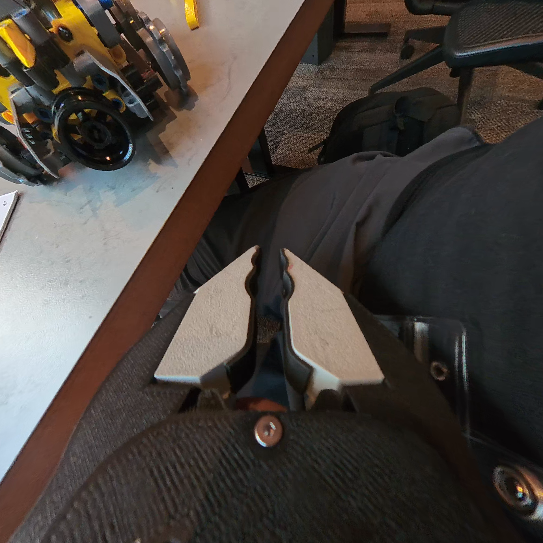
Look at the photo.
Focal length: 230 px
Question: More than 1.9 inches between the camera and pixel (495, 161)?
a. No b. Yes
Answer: b

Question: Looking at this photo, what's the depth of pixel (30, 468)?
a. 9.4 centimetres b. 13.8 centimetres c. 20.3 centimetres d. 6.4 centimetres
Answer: a

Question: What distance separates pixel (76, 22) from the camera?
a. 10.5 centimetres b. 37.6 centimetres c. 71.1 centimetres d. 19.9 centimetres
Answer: a

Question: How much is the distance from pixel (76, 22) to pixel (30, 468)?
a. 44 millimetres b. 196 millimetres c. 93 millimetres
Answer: b

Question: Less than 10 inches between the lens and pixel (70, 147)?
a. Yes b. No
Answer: a

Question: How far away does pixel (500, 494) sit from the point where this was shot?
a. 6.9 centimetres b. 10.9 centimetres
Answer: a

